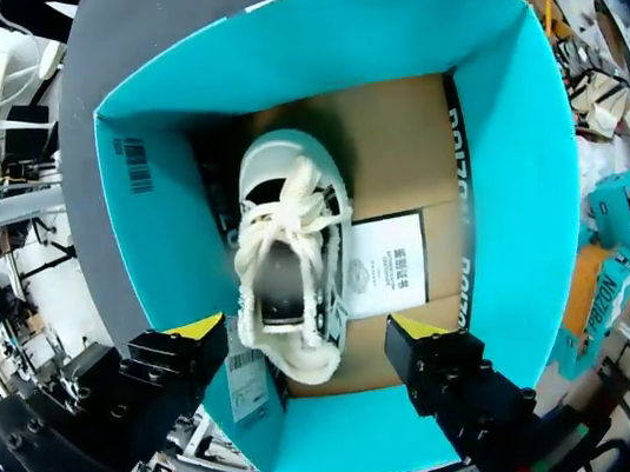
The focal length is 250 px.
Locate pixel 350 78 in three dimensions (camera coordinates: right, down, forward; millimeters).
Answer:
(33, -143, 192)

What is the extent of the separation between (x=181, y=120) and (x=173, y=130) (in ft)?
0.053

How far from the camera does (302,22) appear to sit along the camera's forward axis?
95mm

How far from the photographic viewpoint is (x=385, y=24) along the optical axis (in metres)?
0.103

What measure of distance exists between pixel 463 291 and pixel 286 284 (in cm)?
20.4

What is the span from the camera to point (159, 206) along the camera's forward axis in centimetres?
16.1

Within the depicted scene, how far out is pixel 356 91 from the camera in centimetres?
21.8

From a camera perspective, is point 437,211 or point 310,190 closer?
point 310,190

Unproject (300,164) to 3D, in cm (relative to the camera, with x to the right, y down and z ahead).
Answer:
(-1.1, -5.4, 18.2)

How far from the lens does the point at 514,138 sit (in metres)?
0.126

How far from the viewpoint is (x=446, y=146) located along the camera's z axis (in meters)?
0.221

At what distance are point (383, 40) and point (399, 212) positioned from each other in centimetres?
16.8

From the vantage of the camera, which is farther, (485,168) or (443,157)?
(443,157)

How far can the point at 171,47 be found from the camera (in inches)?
3.18

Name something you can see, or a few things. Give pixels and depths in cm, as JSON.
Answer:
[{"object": "printed white card", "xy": [388, 265], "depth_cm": 26.5}, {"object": "barcode sticker", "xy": [134, 165], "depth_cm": 13.9}]

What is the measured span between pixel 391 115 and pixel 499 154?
0.115 metres

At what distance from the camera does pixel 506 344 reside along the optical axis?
166 millimetres

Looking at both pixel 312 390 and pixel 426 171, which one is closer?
pixel 426 171
